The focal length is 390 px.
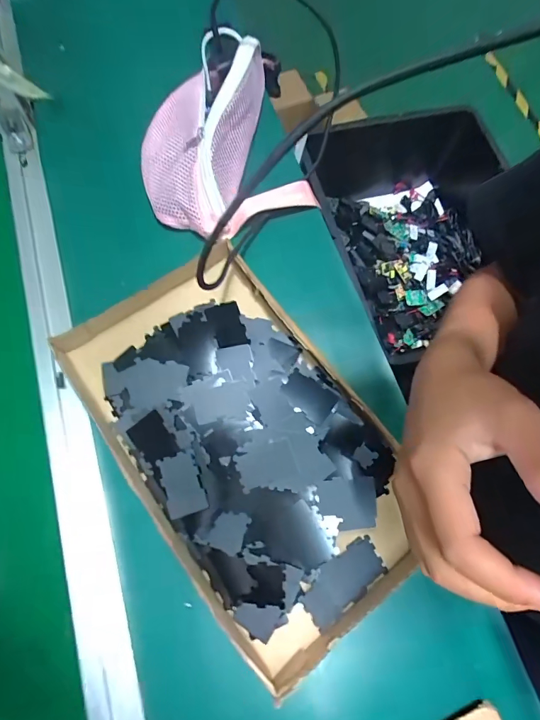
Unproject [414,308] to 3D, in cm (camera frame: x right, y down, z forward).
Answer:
(32.9, -11.7, 90.1)

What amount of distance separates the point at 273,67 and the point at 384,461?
513 mm

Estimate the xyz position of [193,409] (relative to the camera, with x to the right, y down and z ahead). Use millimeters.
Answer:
(-72, 46, 371)

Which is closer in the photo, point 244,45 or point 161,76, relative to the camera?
point 244,45

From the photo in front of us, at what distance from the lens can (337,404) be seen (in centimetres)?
37.8

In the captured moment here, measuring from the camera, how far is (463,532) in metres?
0.191

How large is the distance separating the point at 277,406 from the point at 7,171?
418 mm

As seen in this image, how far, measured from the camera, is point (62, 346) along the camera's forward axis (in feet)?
1.234

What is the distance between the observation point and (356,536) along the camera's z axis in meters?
0.346

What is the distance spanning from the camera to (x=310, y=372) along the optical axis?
0.395m

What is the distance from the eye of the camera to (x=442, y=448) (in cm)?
21.2

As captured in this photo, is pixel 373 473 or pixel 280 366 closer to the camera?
pixel 373 473

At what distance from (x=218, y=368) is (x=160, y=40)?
644 mm

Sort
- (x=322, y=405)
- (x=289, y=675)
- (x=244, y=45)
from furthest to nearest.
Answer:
(x=244, y=45) > (x=322, y=405) > (x=289, y=675)

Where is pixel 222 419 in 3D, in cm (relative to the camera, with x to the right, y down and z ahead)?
(-4.5, 5.6, 37.1)

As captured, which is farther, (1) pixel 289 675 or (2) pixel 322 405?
(2) pixel 322 405

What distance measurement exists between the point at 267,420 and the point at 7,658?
29.8 cm

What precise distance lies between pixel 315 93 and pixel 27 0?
0.895m

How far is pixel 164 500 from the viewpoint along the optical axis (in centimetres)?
34.7

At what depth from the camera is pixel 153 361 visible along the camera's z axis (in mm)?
380

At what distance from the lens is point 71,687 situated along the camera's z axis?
0.344 meters

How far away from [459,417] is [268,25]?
52.8cm

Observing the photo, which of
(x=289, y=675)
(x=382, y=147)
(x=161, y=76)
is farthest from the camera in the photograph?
(x=382, y=147)
